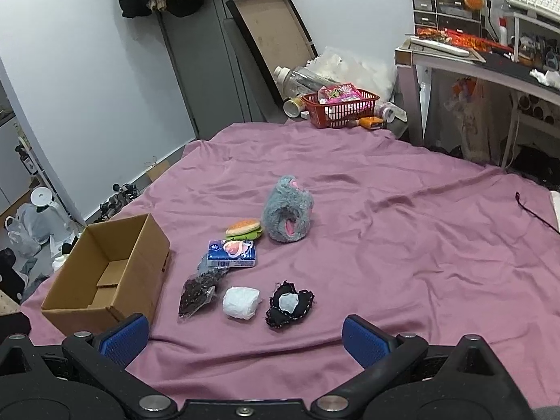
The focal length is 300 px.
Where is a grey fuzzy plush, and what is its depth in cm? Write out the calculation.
Location: (287, 215)
Edges: (282, 243), (292, 176)
Size in the image = √((292 - 282)² + (243 - 176)²) = 68 px
Physical size ≈ 10.4 cm
Distance = focal length × physical size / size in the image = 300 × 10.4 / 68 = 45.9 cm
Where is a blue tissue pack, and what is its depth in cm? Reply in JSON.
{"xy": [232, 254], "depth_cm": 44.8}
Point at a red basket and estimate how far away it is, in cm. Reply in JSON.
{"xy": [341, 106], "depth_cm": 72.0}
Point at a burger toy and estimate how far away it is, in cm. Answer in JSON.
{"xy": [244, 229], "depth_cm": 48.5}
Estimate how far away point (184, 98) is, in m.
1.723
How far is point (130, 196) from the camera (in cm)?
148.2
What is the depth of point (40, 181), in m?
1.511
